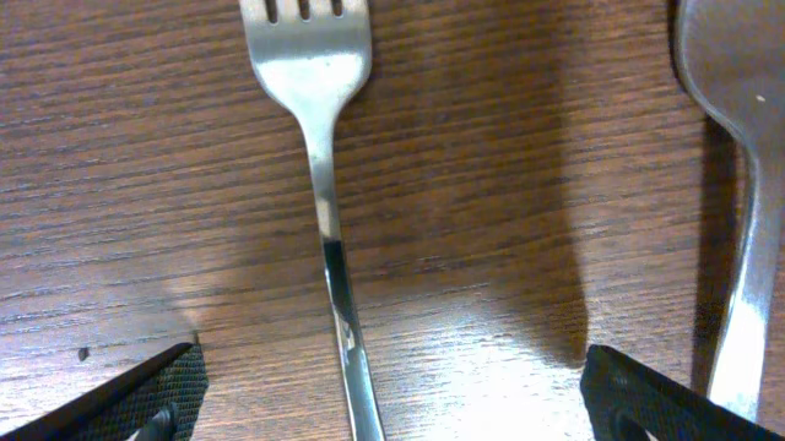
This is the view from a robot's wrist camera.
- Which sits closer to the frame's right border: the fork seen at (309,43) or the metal spoon seen at (729,30)?
= the metal spoon
- Copying the photo's arrangement of the metal spoon seen at (729,30) and the fork seen at (309,43) onto a shelf, which side would the fork seen at (309,43) occupy, left or right?
= left
